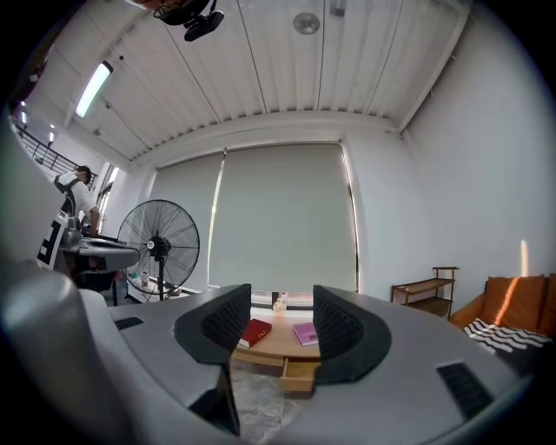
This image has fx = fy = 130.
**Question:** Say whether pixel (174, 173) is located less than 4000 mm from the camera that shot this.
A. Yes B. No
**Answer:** A. Yes

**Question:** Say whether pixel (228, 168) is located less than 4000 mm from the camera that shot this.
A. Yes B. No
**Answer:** A. Yes

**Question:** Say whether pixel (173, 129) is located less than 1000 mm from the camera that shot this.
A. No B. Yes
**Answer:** A. No

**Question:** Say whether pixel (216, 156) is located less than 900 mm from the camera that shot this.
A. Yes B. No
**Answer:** B. No

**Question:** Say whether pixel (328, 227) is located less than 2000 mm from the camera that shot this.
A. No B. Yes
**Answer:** B. Yes

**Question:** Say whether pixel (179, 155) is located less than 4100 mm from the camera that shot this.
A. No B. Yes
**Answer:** B. Yes

